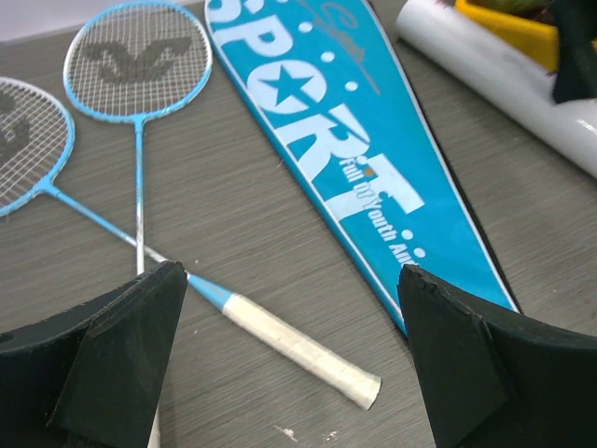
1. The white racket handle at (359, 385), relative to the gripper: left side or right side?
right
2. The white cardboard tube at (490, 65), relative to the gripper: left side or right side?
right
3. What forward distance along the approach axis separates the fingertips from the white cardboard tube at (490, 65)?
36.2 cm
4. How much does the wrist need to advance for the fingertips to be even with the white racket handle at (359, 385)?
1.5 cm
